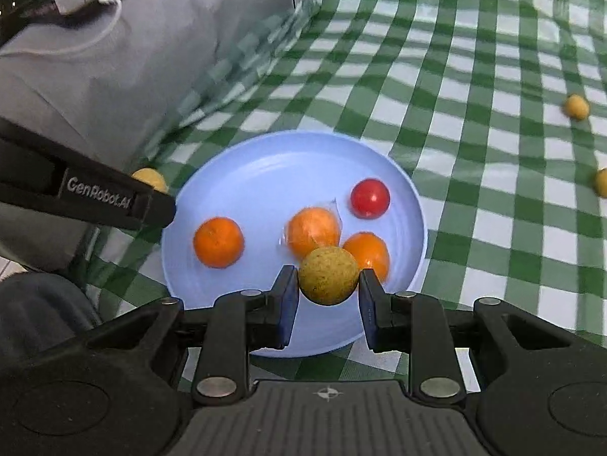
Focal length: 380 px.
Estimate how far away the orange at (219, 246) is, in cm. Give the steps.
True span ≈ 3.7 cm
Endpoints: (207, 220), (229, 265)
Span in pixels = √((229 − 207)² + (265 − 220)²) = 50 px
Depth = focal length × true span / span in pixels = 380 × 3.7 / 50 = 28.1 cm
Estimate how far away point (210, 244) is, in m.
0.263
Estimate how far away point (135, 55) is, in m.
0.309
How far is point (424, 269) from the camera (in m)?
0.267
